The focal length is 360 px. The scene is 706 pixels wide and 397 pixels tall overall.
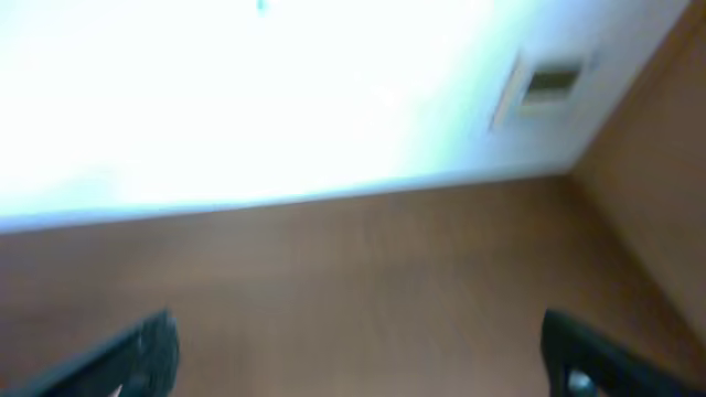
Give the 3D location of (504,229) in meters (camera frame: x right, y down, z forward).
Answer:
(0.264, 0.056, 0.608)

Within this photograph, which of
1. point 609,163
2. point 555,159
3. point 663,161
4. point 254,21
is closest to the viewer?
point 254,21

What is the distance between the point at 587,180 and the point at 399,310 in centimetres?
45.4

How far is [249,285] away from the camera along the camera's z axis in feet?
1.718

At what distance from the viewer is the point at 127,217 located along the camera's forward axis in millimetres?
582

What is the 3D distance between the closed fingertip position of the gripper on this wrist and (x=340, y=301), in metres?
0.436

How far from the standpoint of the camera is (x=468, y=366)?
1.538 feet

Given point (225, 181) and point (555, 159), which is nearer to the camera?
point (225, 181)

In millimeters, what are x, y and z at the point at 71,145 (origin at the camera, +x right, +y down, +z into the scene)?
(-384, -72, 488)

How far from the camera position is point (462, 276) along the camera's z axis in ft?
1.807

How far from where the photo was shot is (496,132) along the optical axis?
595 millimetres

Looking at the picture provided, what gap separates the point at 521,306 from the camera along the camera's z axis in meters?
0.525

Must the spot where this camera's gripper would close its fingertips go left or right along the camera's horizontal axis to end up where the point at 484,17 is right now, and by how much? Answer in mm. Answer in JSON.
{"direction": "right", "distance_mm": 164}

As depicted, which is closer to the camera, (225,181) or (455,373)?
(455,373)

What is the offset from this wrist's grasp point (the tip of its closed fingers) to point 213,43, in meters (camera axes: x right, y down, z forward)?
(-0.156, -0.211, 0.314)

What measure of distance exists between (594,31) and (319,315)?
1.751 ft

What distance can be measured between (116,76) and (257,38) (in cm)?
17.6

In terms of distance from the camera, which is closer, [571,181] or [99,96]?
[99,96]

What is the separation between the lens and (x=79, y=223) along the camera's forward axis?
1.875ft

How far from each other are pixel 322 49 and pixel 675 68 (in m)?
0.500

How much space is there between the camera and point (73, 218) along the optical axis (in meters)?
0.575

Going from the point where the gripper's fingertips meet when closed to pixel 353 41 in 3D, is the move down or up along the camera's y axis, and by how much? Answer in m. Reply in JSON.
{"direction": "up", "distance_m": 0.223}

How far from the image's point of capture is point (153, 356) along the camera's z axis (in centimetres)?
8.2

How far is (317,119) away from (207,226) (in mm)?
251

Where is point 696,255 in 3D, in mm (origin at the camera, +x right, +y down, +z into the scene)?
(492, 83, 504)

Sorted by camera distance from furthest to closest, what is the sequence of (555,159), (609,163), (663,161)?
1. (555,159)
2. (609,163)
3. (663,161)

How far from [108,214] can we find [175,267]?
0.543 feet
